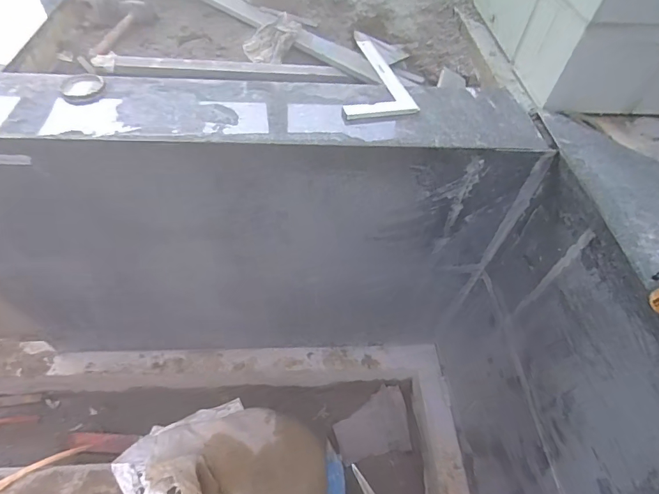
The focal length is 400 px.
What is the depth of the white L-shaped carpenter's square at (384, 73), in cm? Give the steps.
Opposite edges: (369, 40), (369, 118)
Actual span ≈ 19.0 cm
Span in the image = 118 - 40 = 78 px
Distance from the camera = focal length · actual span / span in the image = 400 · 19.0 / 78 = 97.4 cm
